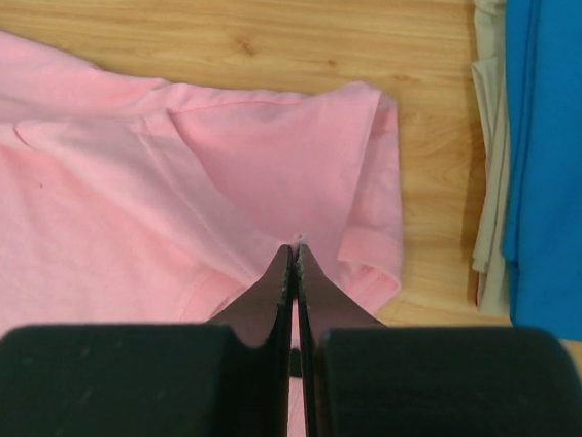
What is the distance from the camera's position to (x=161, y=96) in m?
0.239

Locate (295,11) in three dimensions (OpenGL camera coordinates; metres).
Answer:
(0.003, 0.135, -0.255)

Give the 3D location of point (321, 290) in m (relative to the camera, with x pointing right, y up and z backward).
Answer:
(0.008, -0.018, -0.104)

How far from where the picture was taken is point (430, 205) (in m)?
0.235

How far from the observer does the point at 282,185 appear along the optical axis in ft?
0.731

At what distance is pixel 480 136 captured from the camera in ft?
0.777

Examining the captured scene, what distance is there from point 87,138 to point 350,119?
16.2cm

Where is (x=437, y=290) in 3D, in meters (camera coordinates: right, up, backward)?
(0.085, -0.041, -0.230)

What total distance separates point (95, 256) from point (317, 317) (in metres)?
0.208

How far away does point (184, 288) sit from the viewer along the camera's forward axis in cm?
23.9

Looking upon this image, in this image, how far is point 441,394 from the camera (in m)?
0.031

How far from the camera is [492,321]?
8.88 inches

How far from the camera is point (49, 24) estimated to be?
0.269m

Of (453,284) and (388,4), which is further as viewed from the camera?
(388,4)

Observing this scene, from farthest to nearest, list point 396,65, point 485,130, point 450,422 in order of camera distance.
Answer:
point 396,65
point 485,130
point 450,422

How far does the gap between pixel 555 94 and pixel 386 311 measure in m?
0.144

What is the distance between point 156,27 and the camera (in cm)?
26.2

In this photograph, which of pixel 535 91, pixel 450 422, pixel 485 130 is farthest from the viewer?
pixel 485 130

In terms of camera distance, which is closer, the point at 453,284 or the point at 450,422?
the point at 450,422

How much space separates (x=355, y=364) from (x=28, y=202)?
0.283m

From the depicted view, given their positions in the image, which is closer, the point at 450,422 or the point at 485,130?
the point at 450,422

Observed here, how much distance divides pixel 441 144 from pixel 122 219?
0.658 feet

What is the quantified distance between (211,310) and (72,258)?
95mm
